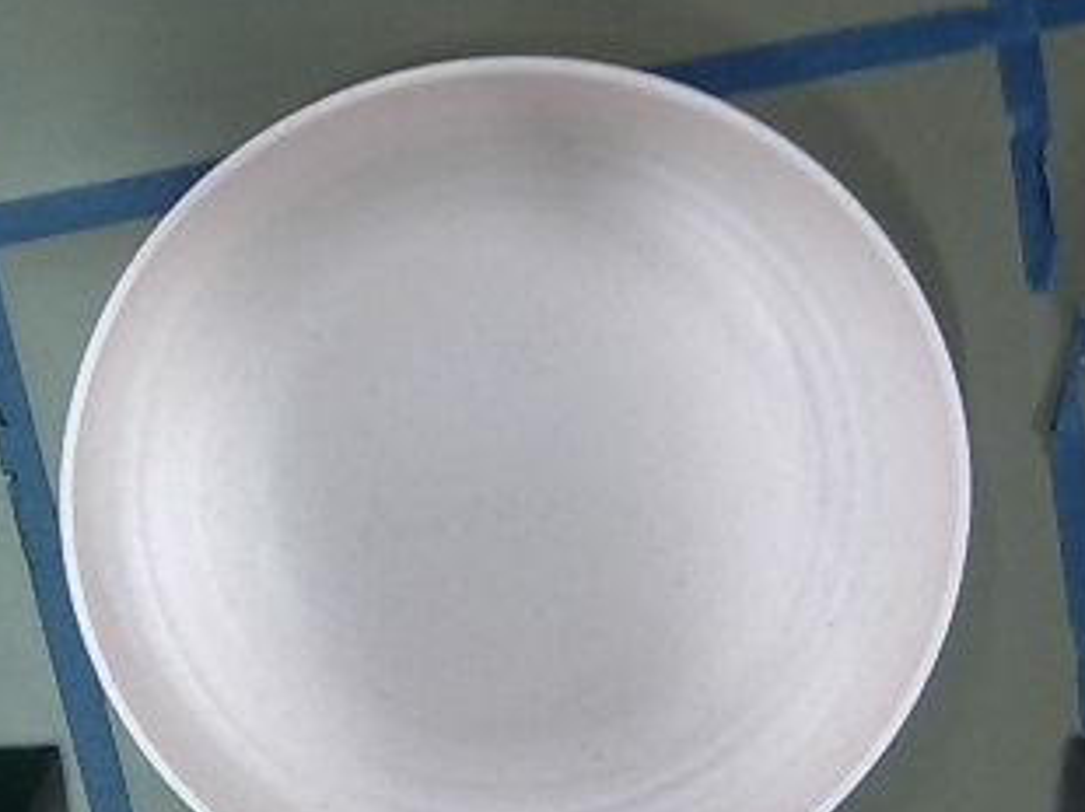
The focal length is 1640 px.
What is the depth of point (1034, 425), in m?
0.38
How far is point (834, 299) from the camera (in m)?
0.36
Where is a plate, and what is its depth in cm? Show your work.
Pixel: (519, 481)
Edges: (64, 497), (967, 497)
Size in the image = 967 - 64 = 903 px
True size: about 19.8 cm
Depth = focal length * true size / size in the image = 1640 * 19.8 / 903 = 36.0 cm
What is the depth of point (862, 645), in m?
0.37
